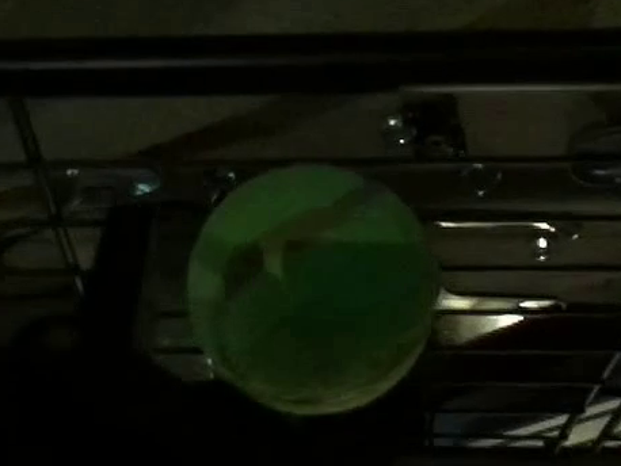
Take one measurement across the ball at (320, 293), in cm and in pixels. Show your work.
Real size: about 6.0 cm
Endpoints: (192, 251), (431, 330)
Apparent size = sqrt((431 - 192)^2 + (330 - 251)^2) = 252 px
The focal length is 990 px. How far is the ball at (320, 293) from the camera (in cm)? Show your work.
Distance = focal length * real size / apparent size = 990 * 6.0 / 252 = 23.6 cm
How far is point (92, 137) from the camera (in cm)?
46.2
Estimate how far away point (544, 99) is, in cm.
44.7
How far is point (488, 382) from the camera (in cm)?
66.2
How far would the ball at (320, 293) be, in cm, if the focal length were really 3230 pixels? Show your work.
Distance = focal length * real size / apparent size = 3230 * 6.0 / 252 = 76.9 cm
